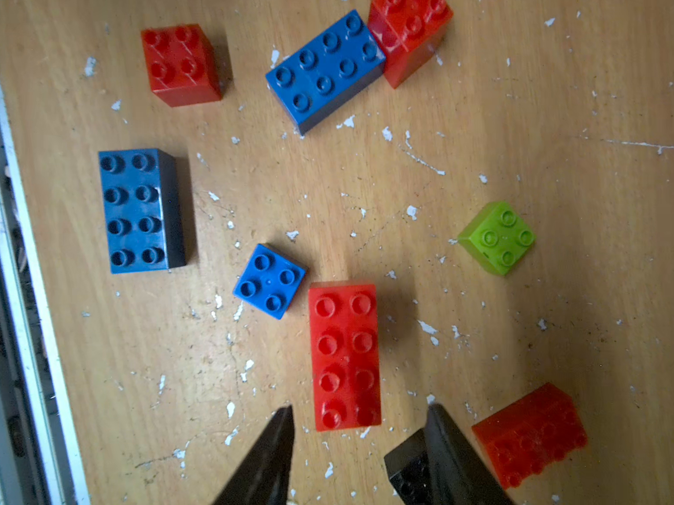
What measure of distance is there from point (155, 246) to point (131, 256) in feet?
0.04

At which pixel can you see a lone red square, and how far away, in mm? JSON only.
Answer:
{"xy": [180, 64], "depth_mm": 163}

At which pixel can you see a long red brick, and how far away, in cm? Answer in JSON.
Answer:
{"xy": [344, 355], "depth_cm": 13.4}

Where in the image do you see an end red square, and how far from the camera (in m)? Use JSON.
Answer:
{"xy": [408, 34], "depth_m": 0.149}

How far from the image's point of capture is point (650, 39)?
0.19m

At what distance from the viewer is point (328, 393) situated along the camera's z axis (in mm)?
132

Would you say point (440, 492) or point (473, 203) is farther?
point (473, 203)

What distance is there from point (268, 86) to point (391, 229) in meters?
0.11

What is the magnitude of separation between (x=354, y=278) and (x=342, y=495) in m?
0.14

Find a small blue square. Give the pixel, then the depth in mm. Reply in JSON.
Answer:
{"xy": [270, 280], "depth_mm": 172}

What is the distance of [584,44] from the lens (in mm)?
188

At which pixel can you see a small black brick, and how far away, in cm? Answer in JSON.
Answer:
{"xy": [408, 476], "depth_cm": 17.7}

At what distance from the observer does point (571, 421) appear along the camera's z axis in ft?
0.58

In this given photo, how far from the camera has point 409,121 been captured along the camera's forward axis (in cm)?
18.8

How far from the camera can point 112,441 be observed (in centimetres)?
19.4

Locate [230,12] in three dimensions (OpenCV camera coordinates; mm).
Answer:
(-64, -135, 183)

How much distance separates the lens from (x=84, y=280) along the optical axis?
189 mm

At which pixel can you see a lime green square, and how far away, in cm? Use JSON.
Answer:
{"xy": [498, 237], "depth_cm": 17.0}

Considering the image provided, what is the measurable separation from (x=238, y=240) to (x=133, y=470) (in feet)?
0.50

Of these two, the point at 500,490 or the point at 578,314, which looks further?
the point at 578,314

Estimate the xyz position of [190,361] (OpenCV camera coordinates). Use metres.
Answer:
(-0.092, 0.065, 0.192)

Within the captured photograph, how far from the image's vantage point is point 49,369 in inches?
8.33
